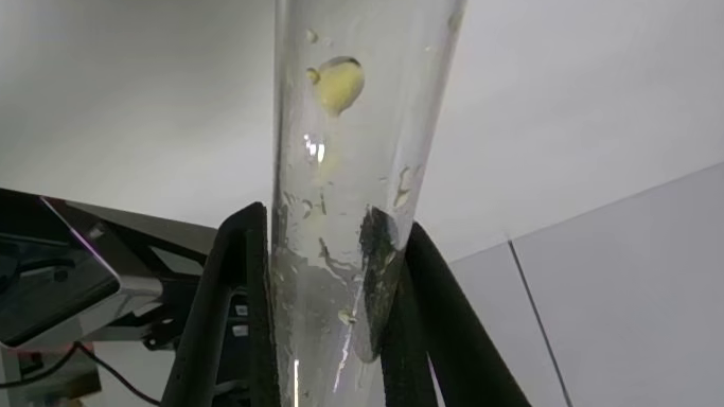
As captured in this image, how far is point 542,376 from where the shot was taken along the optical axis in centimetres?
80.1

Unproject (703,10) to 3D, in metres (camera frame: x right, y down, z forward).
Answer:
(0.171, -0.097, 0.383)

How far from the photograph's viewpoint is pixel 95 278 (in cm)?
51.0

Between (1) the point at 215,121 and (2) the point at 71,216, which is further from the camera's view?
(2) the point at 71,216

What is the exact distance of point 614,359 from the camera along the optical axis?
77.5 cm

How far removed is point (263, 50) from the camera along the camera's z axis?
0.923 feet

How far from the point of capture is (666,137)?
0.601 m

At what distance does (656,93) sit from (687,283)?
1.123 ft

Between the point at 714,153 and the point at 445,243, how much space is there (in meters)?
0.263

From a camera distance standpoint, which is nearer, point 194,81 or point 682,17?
point 194,81

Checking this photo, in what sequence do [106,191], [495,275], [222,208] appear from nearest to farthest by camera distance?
[106,191] → [222,208] → [495,275]

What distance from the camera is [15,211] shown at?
16.85 inches

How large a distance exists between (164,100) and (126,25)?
55 millimetres

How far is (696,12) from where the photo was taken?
0.384 m

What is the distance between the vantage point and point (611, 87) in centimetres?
44.7

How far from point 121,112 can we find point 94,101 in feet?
0.055

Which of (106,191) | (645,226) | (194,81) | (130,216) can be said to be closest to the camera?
(194,81)

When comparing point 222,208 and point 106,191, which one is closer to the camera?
point 106,191

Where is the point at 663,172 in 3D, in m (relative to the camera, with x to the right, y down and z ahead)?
(0.289, -0.028, 0.717)

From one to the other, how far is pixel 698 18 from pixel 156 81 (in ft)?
0.941

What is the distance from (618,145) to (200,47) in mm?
408

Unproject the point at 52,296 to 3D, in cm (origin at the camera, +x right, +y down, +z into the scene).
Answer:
(-24.2, 7.2, 50.3)

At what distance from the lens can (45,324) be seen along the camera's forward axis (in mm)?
542
